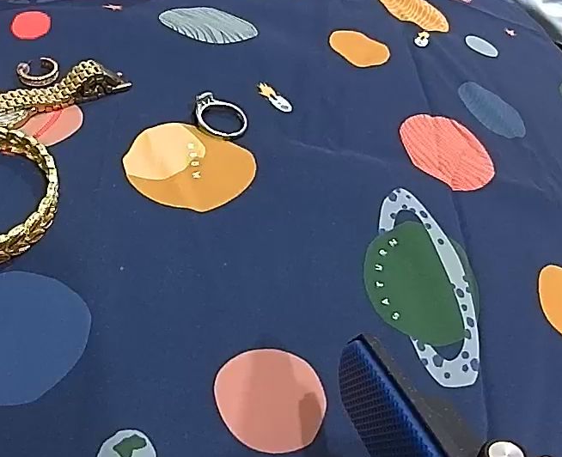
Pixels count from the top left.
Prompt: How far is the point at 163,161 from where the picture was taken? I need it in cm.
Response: Roughly 19cm.

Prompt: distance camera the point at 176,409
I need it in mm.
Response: About 128mm from the camera.

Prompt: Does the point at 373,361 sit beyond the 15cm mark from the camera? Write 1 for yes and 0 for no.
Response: 0

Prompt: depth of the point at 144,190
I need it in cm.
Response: Maybe 17cm.

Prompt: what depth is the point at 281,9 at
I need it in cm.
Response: Its depth is about 29cm.

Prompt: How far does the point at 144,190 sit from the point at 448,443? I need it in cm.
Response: approx 13cm

